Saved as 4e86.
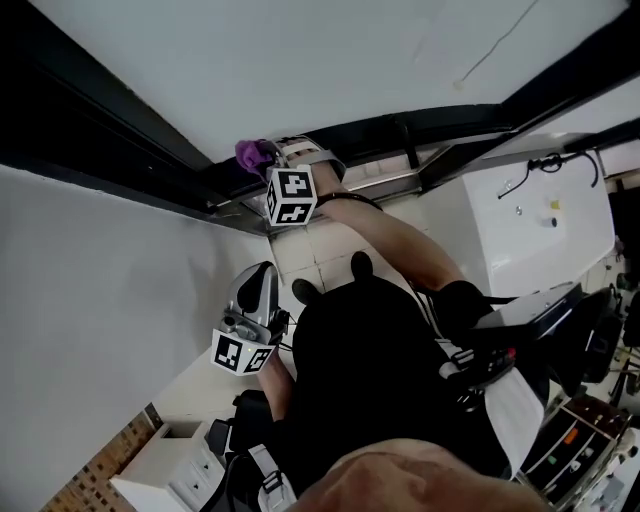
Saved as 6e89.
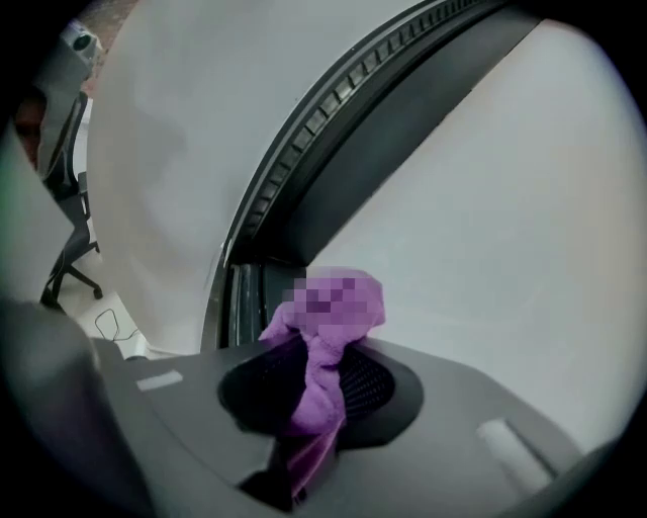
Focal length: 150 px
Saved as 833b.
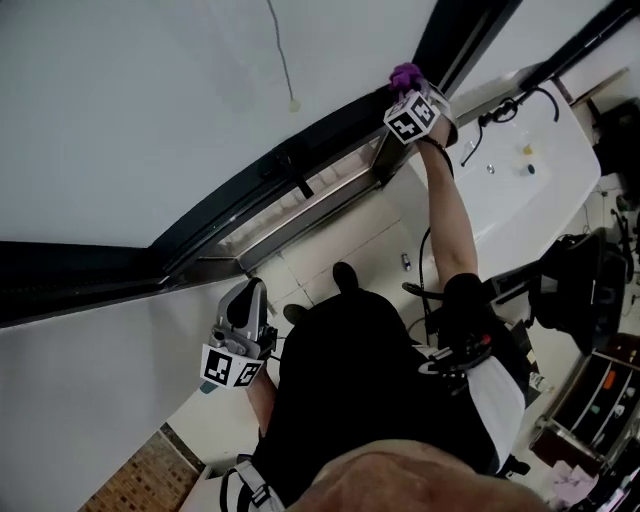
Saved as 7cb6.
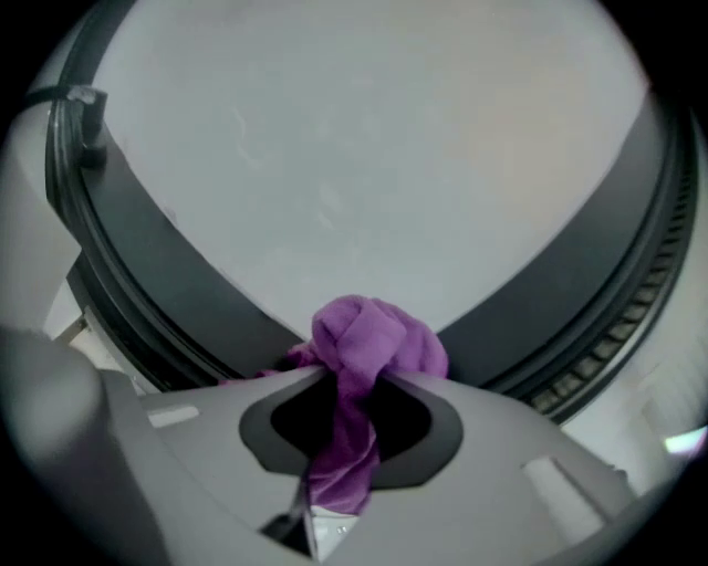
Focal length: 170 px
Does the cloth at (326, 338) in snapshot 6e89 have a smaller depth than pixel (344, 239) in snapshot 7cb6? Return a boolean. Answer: true
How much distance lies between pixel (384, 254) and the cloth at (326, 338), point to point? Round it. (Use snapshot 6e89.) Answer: 3 inches
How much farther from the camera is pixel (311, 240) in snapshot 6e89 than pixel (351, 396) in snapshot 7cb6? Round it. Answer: 3 inches
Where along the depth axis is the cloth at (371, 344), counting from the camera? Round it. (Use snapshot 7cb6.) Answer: 3 inches
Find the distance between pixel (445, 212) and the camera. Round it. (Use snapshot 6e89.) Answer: 3 inches
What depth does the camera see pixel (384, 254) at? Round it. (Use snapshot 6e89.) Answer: 4 inches
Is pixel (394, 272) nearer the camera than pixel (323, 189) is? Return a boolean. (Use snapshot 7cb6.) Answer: false
